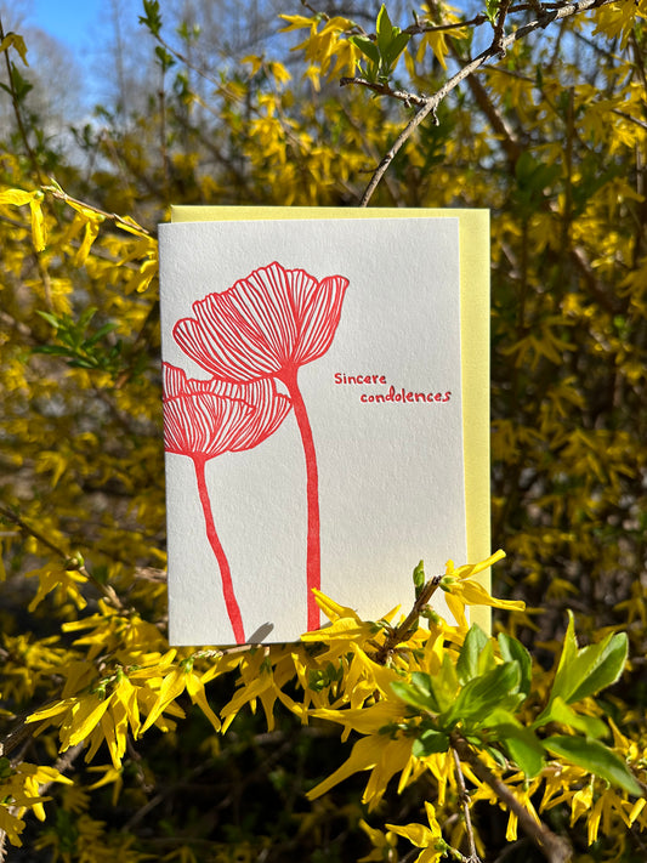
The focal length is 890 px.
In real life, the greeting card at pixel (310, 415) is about 14.7 centimetres long.
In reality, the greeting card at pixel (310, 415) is 10.4 centimetres wide.
